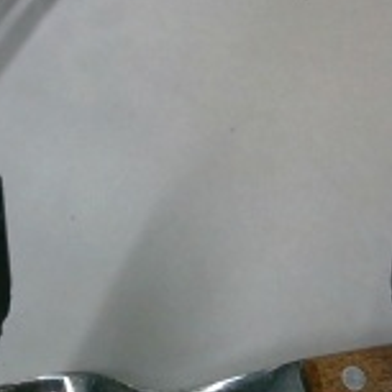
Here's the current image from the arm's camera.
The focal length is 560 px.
Give an estimate of the distance between the point at (329, 165) and the point at (19, 175). In mm, please. Roughly is fine. Write numbers in words.
Answer: Ninety-seven millimetres
Give an estimate of the distance between the point at (42, 119) and the point at (80, 208). In mm, please. Roughly is fine. Write numbers in words.
Answer: Thirty-three millimetres
Give an estimate of the distance between the point at (119, 280) and the point at (152, 162). In mm, please. Roughly is fine. Write numbers in words.
Answer: Thirty-eight millimetres
From the camera, how far is the point at (329, 165) in mm? Roughly is fine. Write numbers in words.
Answer: One hundred seventy-nine millimetres
If I'm looking through this camera, how far away is the point at (152, 162) in mm? Roughly is fine. Write numbers in words.
Answer: One hundred seventy-two millimetres
How far into the scene is the point at (119, 280), counting from the camera in mm? Roughly is fine. Write numbers in words.
Answer: One hundred fifty-eight millimetres
Given 100 millimetres, is the point at (213, 57) nearer the camera than that? Yes or no?
Answer: No
From the viewpoint of this shot, is the point at (42, 119) under 330 millimetres away? Yes or no?
Answer: Yes
